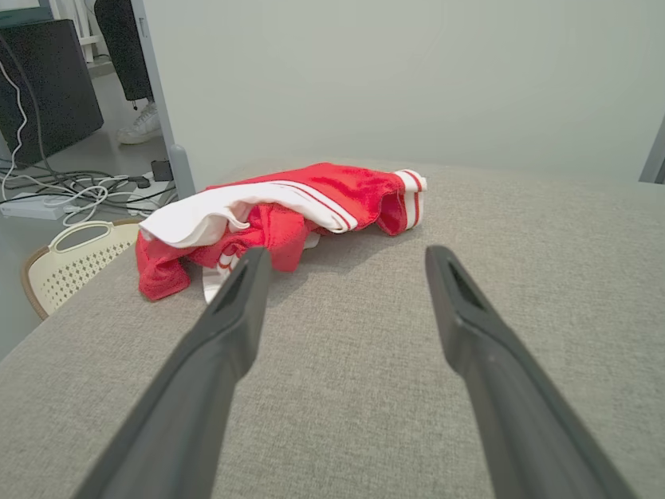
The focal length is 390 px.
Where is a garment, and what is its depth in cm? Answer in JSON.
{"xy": [273, 210], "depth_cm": 25.8}
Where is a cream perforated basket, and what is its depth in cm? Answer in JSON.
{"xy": [60, 270], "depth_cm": 72.7}
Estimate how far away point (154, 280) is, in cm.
26.8
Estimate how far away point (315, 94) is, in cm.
76.3
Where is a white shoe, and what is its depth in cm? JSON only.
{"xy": [142, 131], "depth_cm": 159.6}
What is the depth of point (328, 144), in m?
0.81
